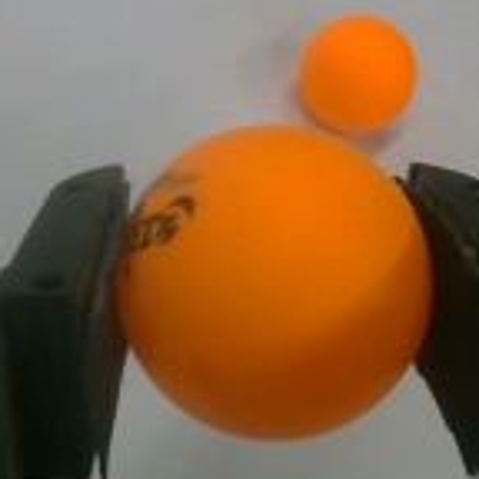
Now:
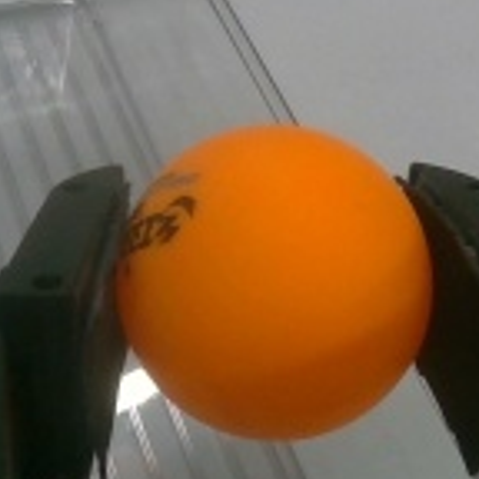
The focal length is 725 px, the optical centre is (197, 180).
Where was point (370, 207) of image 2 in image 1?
on the gripper
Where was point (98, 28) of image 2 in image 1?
out of view
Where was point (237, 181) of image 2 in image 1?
moved
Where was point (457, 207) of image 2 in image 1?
on the gripper
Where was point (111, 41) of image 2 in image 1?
out of view
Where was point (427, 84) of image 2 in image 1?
[74, 110]
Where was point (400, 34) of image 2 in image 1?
[42, 53]
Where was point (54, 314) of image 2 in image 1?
on the gripper
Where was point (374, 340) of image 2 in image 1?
on the gripper
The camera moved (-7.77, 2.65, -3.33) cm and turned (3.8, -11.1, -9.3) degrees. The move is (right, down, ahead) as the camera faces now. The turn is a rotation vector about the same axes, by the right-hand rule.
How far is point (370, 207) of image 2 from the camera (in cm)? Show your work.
In image 1: it moves with the camera, so can't triangulate
Depth by eye ~ 7.4 cm
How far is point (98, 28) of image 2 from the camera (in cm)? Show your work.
In image 1: out of view, so can't triangulate
Depth by eye ~ 25.4 cm
